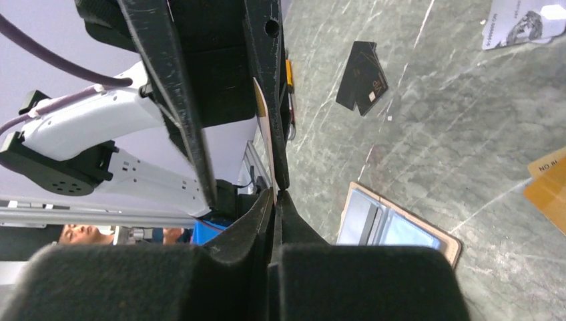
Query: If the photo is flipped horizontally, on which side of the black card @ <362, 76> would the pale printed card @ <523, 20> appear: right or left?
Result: left
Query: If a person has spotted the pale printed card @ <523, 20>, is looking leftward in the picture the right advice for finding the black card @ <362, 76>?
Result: yes
